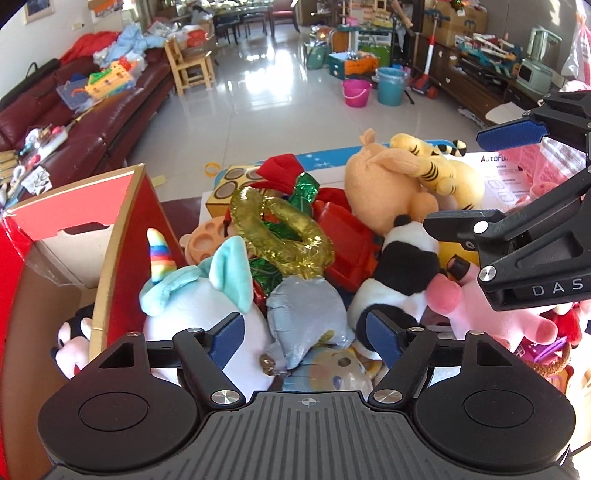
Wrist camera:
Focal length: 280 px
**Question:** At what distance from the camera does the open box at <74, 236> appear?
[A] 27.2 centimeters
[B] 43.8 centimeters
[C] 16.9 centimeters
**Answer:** A

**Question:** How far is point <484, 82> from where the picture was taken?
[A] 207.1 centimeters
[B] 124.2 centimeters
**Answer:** B

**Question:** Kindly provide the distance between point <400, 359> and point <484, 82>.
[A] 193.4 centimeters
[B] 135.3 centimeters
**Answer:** A

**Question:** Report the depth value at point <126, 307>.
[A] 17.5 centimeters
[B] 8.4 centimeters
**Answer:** A

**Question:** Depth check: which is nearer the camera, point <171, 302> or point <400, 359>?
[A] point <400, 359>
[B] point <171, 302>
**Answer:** A

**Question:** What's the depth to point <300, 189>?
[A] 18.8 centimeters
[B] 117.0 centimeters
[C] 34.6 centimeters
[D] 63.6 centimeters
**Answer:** C

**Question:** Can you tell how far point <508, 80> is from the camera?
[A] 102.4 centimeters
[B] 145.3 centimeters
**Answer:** A

